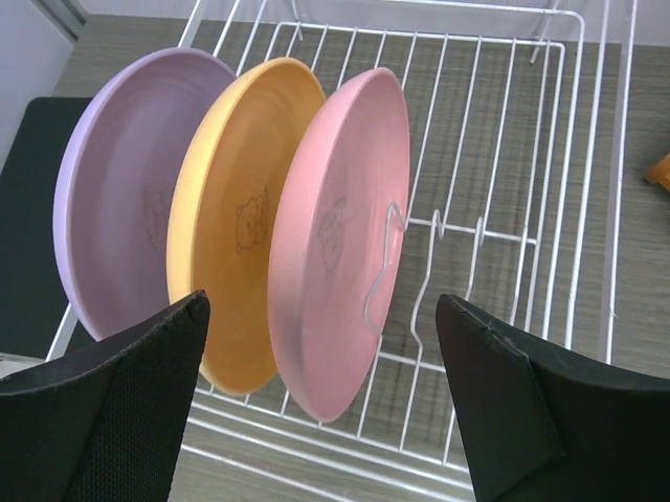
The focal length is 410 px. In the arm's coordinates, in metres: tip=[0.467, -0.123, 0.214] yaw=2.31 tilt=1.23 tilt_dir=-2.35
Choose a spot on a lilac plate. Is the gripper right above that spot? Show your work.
Lilac plate: pixel (129, 143)
Going straight down, the gripper lands at: (355, 347)
Error right in the picture ~ -0.116 m
Error up in the picture ~ 0.100 m
Picture right, in the arm's axes = (cos(yaw), sin(yaw)) = (cos(2.31), sin(2.31)) = (-0.674, 0.739)
Picture up, in the arm's axes = (-sin(yaw), cos(yaw)) = (-0.739, -0.674)
Move = error right * picture right + error up * picture up = -0.116 * (-0.674, 0.739) + 0.100 * (-0.739, -0.674) = (0.004, -0.153) m
Target = tip + move = (0.467, -0.123) + (0.004, -0.153) = (0.471, -0.276) m
Distance to move = sqrt(0.004**2 + (-0.153)**2) = 0.153 m
Lined up (within 0.02 m)? 0.153 >= 0.02, so no
